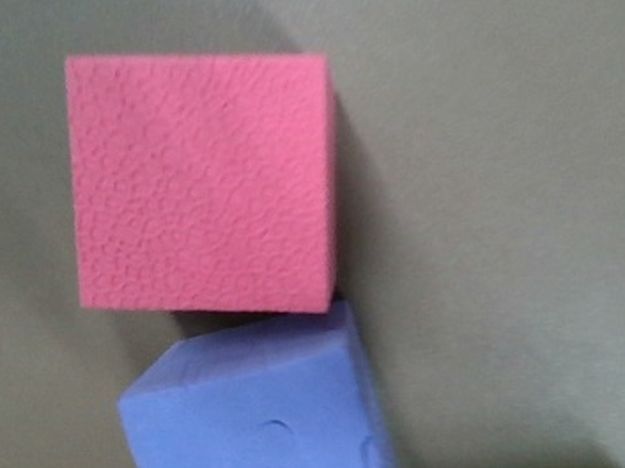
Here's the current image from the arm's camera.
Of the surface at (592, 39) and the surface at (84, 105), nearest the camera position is the surface at (84, 105).
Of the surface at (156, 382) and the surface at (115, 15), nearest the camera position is the surface at (156, 382).
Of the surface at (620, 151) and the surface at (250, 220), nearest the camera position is the surface at (250, 220).
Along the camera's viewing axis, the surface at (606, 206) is 21.3 centimetres out.
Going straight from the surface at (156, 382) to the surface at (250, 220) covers 4.6 centimetres.
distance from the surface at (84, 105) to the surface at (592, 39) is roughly 14.8 centimetres
